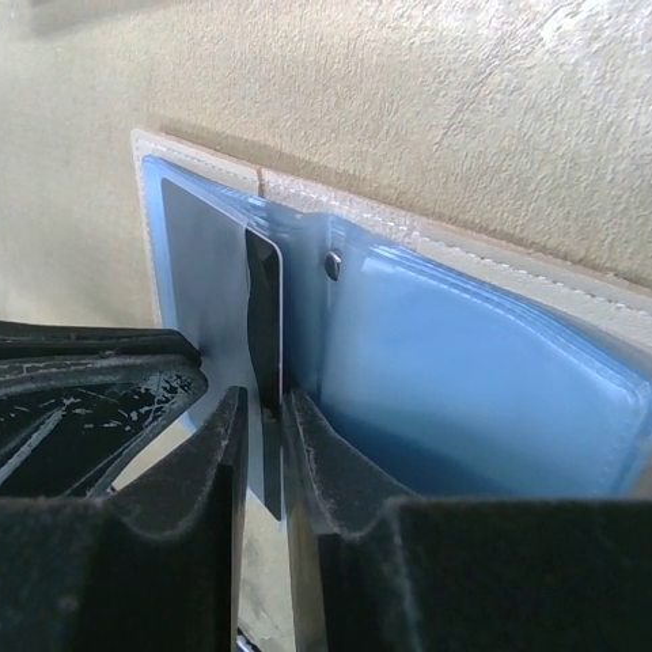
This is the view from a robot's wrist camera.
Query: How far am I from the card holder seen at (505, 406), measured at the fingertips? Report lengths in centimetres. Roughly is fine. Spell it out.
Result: Six centimetres
